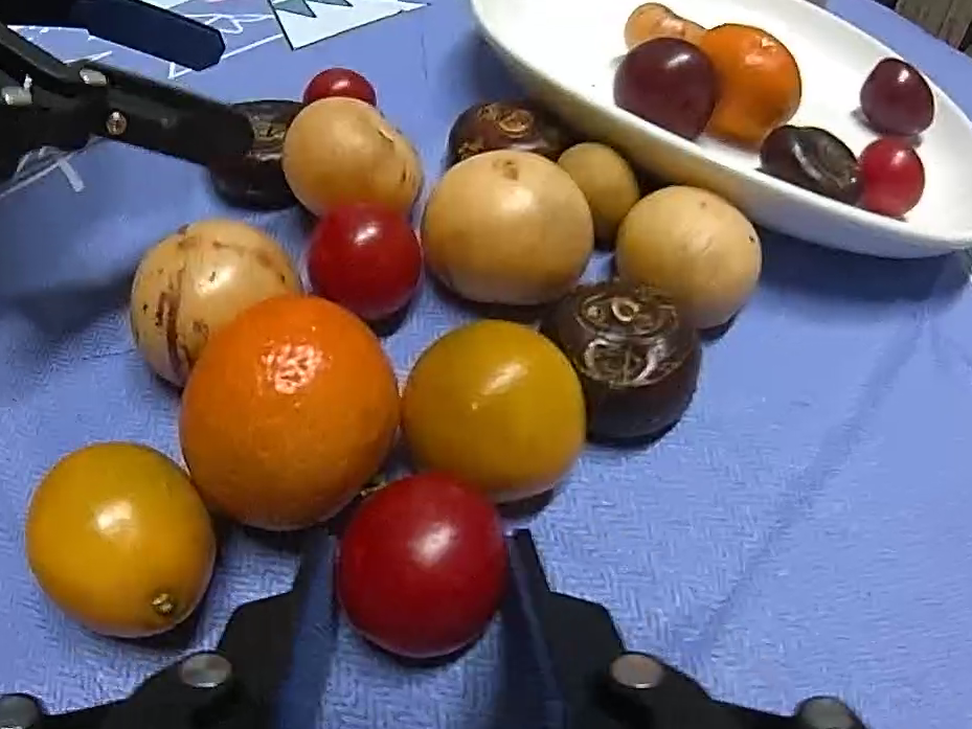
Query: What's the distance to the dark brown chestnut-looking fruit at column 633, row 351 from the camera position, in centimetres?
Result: 13.7
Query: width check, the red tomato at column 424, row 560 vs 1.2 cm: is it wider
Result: yes
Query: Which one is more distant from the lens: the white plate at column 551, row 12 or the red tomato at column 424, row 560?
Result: white plate
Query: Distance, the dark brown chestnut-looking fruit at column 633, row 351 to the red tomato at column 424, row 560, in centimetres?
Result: 6.8
